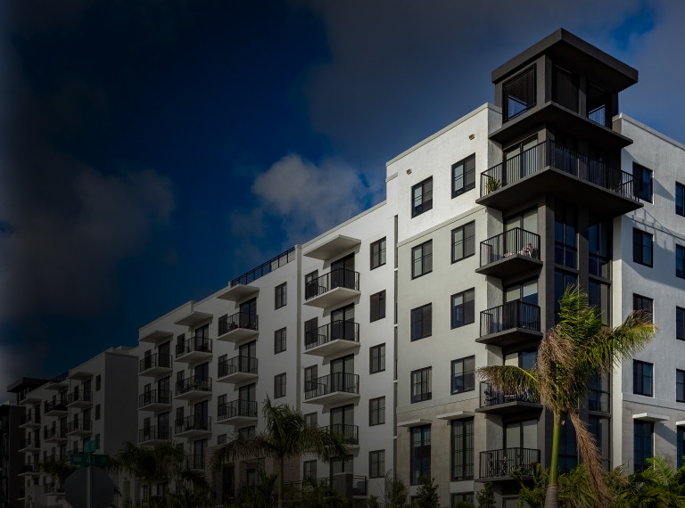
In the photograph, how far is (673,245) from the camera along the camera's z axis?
1704 inches

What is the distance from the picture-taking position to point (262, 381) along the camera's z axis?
5900 cm

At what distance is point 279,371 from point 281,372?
11.3 inches

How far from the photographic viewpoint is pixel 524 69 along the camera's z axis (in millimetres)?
40469

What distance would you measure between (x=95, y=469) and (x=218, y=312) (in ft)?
167

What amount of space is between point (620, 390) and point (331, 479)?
16.1 metres

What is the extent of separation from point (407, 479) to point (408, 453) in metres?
1.14

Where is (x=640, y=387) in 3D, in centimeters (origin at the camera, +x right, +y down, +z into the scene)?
(1240, 554, 4047)

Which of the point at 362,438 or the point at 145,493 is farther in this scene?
the point at 145,493

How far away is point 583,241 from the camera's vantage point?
132ft

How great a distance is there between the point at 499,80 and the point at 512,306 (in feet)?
32.4

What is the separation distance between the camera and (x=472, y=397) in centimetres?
4047

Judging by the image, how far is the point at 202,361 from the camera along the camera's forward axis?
68.6 m

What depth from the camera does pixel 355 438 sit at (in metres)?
48.2

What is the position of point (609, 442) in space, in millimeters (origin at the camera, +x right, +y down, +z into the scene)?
(10688, 7548, 38969)

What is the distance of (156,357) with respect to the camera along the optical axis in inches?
2958

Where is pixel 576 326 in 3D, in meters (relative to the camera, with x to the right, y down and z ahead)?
(6.78, 2.10, 28.20)

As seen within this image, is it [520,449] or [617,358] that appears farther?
[520,449]

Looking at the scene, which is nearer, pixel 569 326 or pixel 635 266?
pixel 569 326

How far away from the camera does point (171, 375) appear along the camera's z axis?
73.4 meters

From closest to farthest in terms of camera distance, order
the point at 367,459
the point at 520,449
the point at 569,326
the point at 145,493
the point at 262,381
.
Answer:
the point at 569,326 → the point at 520,449 → the point at 367,459 → the point at 262,381 → the point at 145,493

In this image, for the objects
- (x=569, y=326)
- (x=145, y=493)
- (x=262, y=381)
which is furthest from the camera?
(x=145, y=493)

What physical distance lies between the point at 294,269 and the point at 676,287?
2210cm
